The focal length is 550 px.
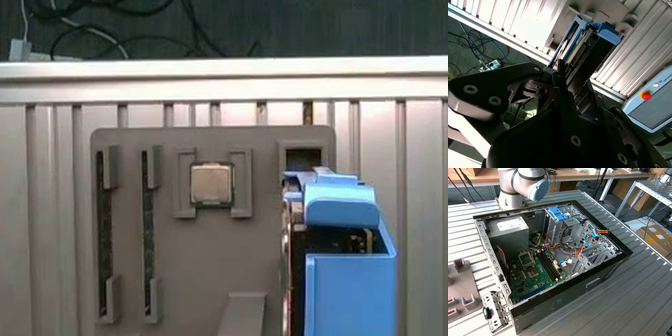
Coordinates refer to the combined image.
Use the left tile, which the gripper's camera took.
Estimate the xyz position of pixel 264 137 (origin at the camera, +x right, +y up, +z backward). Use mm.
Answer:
(35, 26, -465)

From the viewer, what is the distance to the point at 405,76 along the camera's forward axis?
0.459m

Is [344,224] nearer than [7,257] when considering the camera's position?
Yes

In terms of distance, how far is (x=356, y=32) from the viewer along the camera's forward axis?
1282 mm

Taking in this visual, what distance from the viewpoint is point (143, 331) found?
486mm

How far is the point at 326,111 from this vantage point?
0.468m

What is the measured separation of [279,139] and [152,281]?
157 mm

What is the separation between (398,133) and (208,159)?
0.538 feet

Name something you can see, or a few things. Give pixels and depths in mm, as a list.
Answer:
- blue-railed silver-grey metal disk (349,291): 111 mm

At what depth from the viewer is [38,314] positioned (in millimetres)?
509

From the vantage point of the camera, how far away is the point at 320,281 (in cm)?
11.1

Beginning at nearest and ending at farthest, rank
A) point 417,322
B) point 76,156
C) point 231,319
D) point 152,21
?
1. point 231,319
2. point 417,322
3. point 76,156
4. point 152,21

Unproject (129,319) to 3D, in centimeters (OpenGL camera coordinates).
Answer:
(-7.9, -12.9, -48.6)

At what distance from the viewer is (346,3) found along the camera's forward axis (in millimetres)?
1282

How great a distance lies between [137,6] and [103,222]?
98.4 centimetres

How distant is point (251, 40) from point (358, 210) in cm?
123.8

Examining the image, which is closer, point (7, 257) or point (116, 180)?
point (116, 180)

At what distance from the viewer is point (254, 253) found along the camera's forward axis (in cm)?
47.1
